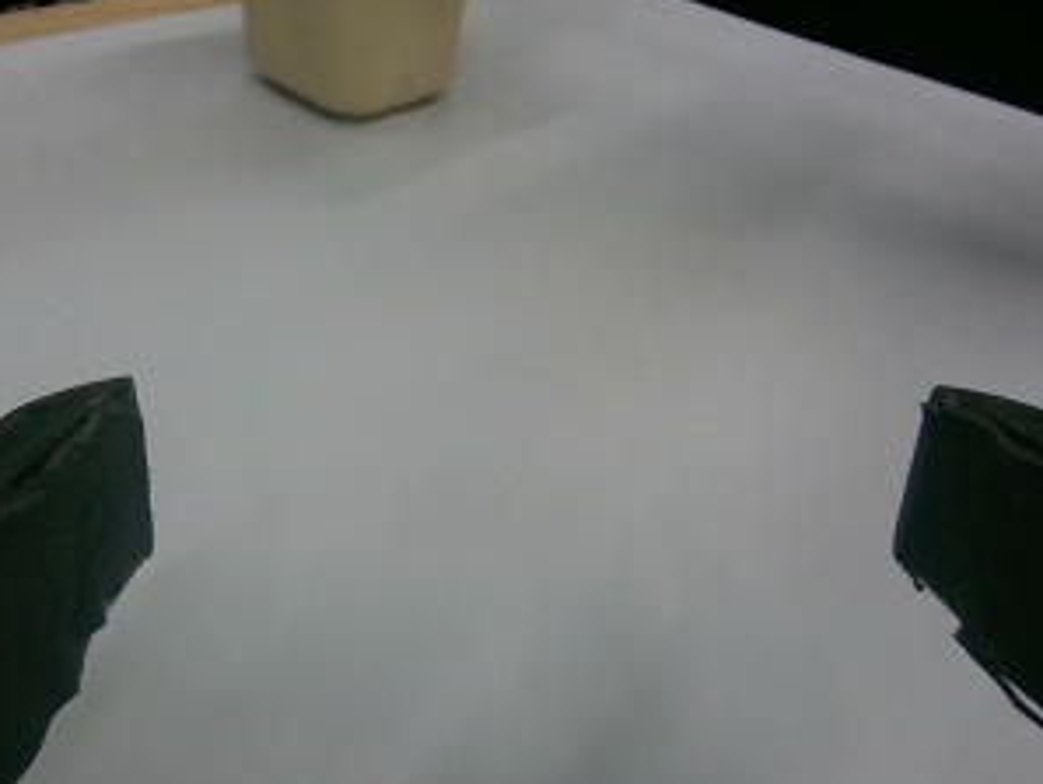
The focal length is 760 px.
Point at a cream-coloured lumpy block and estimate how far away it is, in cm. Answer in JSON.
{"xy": [351, 22], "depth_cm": 31.5}
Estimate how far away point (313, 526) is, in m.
0.182
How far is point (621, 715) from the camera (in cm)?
15.7
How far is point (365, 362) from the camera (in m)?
0.229
